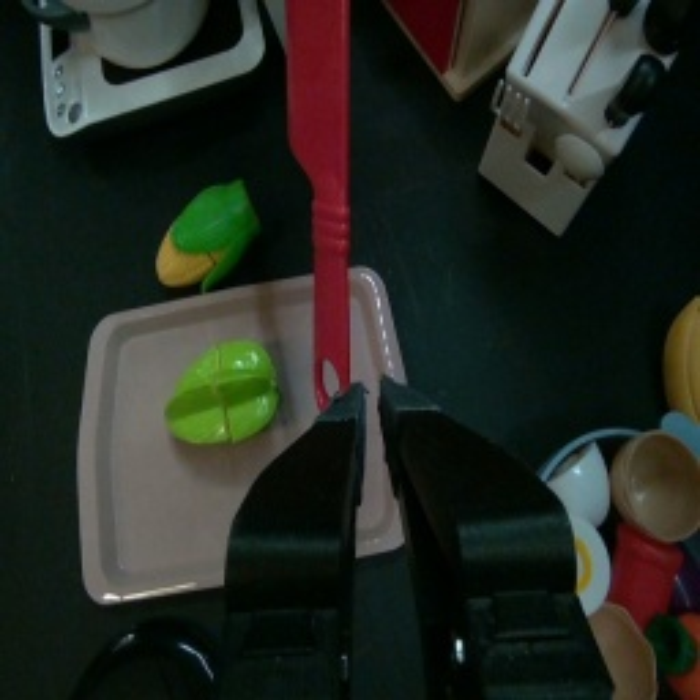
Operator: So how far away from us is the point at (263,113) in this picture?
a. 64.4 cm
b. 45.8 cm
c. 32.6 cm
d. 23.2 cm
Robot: c
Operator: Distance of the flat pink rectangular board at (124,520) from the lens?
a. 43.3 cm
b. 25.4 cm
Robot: b
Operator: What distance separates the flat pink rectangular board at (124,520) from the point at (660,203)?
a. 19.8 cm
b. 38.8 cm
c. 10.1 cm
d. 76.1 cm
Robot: b
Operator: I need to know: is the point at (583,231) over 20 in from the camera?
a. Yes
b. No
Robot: b
